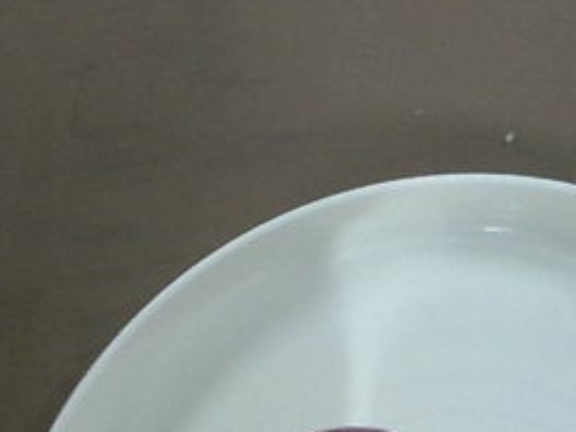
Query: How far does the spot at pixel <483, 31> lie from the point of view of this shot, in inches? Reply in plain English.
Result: The depth is 8 inches.
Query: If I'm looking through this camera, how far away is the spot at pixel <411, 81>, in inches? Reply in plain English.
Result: The camera is 8 inches from the spot at pixel <411, 81>.
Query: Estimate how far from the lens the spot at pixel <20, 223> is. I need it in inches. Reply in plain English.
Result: About 8 inches.
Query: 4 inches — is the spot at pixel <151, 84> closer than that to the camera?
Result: nope
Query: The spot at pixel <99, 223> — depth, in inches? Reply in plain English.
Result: The depth is 8 inches.
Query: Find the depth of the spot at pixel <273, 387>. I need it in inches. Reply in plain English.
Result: It's about 8 inches away.
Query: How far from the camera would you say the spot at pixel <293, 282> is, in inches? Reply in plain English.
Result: I'd estimate 8 inches.
